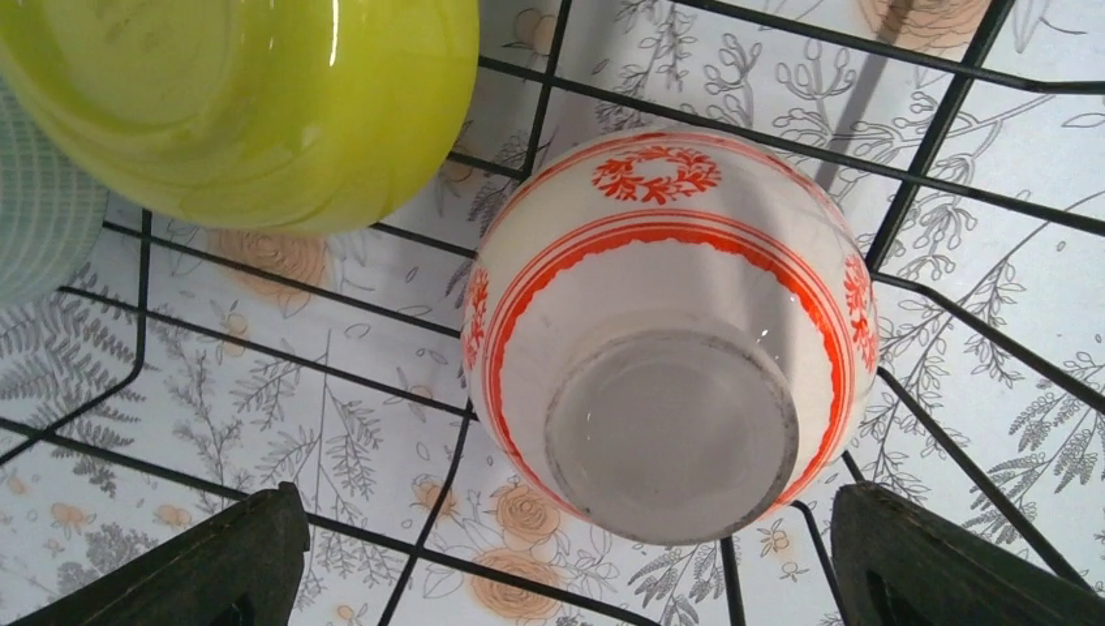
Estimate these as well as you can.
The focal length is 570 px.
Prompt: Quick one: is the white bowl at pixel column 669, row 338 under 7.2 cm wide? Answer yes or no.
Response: No

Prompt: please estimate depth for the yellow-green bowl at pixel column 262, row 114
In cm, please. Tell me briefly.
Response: Roughly 11 cm.

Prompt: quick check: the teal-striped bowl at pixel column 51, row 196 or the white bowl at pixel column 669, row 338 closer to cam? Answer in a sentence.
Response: That would be the white bowl.

